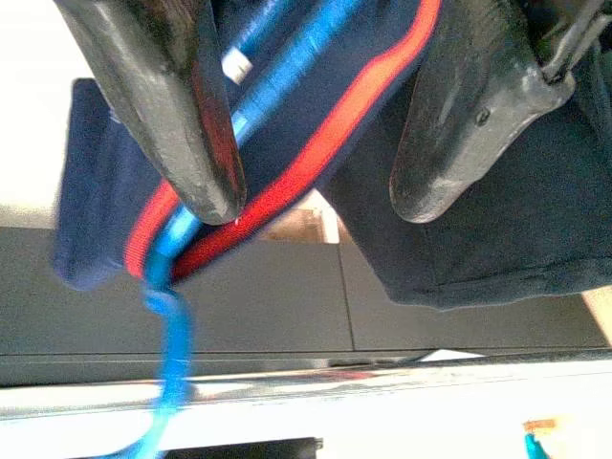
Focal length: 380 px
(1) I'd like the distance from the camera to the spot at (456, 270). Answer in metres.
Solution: 0.293 metres.
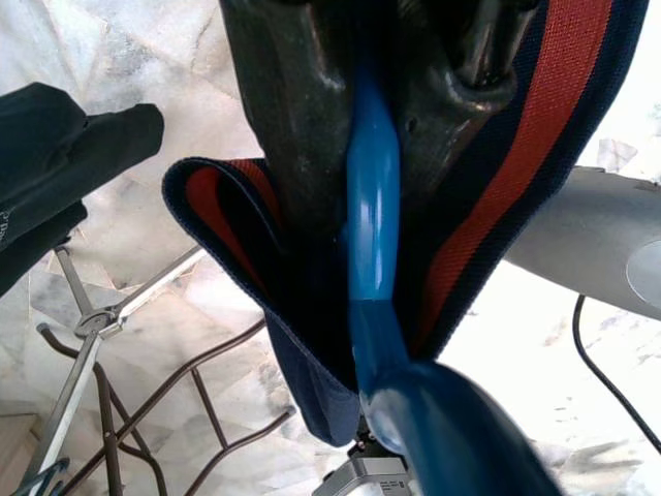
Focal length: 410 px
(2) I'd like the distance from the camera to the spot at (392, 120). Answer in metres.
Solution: 0.063 metres.
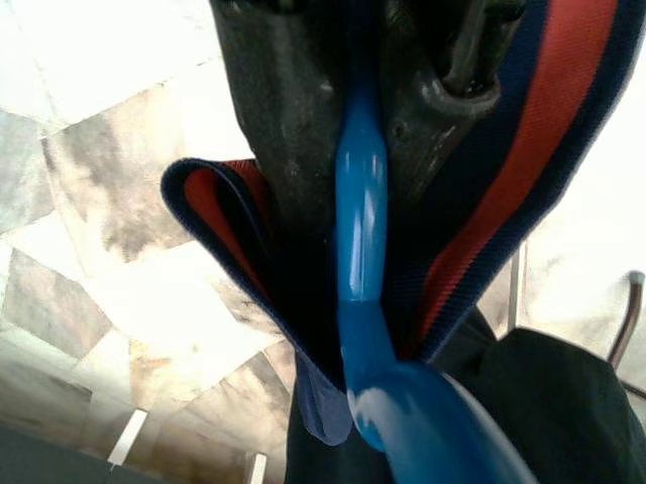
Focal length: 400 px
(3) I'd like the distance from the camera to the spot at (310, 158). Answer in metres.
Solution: 0.063 metres.
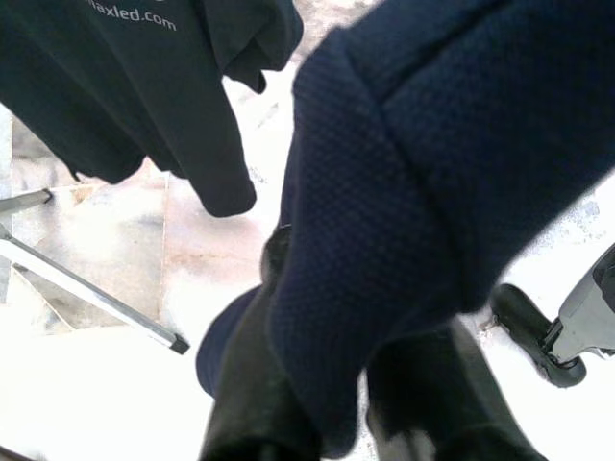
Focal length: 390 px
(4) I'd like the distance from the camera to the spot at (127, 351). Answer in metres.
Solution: 0.756 metres.
